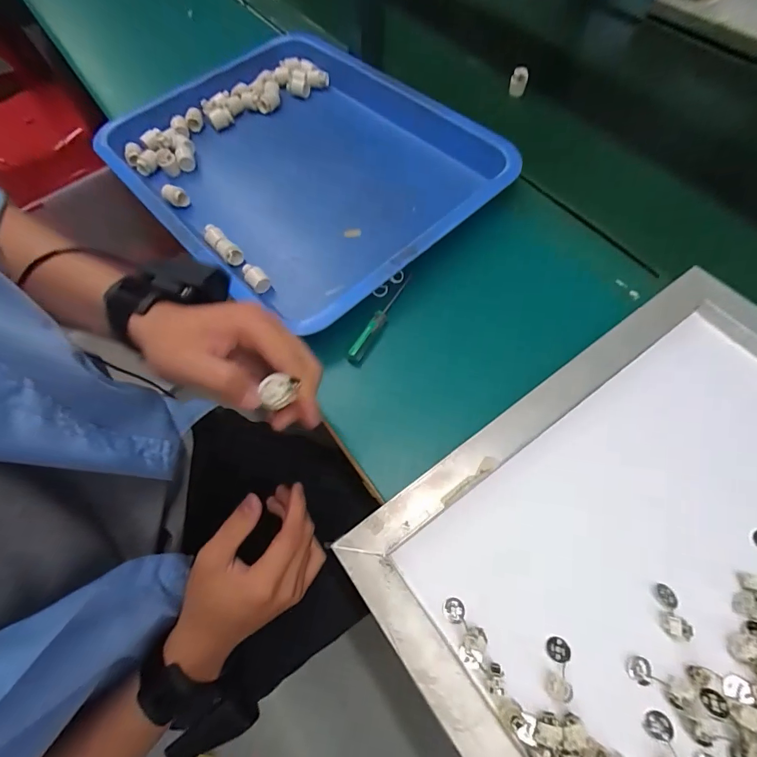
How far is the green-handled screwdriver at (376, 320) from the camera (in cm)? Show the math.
Edges: (410, 275), (350, 363)
Physical size across the line of sight: about 10.4 cm
Size in pixels = sqrt((410 - 350)^2 + (363 - 275)^2) = 107 px
Focal length: about 410 px
Distance from the camera = focal length * physical size / size in pixels = 410 * 10.4 / 107 = 39.9 cm
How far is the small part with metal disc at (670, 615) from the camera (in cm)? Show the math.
Edges: (657, 583), (686, 641)
Physical size across the line of sight: about 4.5 cm
Size in pixels = sqrt((686 - 657)^2 + (641 - 583)^2) = 65 px
Distance from the camera = focal length * physical size / size in pixels = 410 * 4.5 / 65 = 28.4 cm
